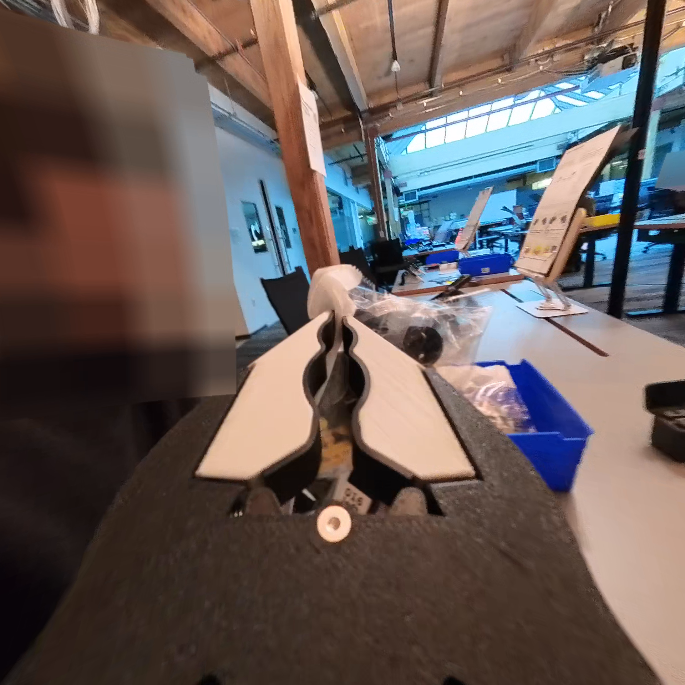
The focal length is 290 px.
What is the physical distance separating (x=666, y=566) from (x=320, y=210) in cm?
179.4

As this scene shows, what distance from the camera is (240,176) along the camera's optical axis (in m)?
4.502

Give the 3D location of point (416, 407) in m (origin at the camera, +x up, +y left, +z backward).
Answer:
(-0.018, -0.021, -0.082)

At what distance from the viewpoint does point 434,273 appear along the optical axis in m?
2.291

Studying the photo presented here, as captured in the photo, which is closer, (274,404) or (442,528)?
(442,528)

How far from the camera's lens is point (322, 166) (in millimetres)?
1775

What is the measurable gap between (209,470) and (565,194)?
4.347 ft

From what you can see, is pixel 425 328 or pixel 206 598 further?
pixel 425 328

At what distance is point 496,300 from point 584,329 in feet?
1.664

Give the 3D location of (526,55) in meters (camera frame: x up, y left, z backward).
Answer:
(4.272, -2.746, -4.283)

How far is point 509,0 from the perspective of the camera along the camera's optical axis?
11.564 feet

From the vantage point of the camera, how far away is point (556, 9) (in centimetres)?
341.3

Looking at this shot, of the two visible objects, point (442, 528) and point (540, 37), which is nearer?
point (442, 528)

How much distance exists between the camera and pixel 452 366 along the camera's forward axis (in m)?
0.178

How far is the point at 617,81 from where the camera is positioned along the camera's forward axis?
4.294 metres

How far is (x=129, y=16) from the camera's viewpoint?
104.75 inches

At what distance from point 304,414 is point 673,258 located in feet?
11.741
